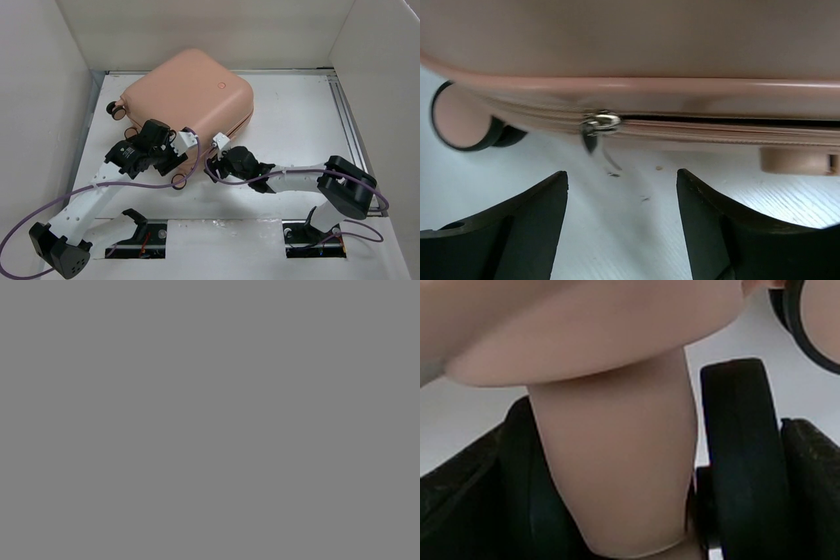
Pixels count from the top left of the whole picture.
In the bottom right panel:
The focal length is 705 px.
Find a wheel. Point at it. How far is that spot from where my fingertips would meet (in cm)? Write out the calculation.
Where the fingertips would meet: pixel (658, 431), depth ≈ 14.9 cm
Wheel: pixel (738, 508), depth ≈ 11.6 cm
Ahead = object depth - fingertip depth = 11.6 - 14.9 = -3.3 cm
Right of the fingertips ≈ 1.5 cm
Down from the fingertips ≈ 0.9 cm
Distance = √(ahead² + right² + down²) = √((-3.3)² + 1.5² + 0.9²) = 3.7 cm
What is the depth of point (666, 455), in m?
0.114
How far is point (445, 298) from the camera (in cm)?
9.6
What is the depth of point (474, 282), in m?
0.094
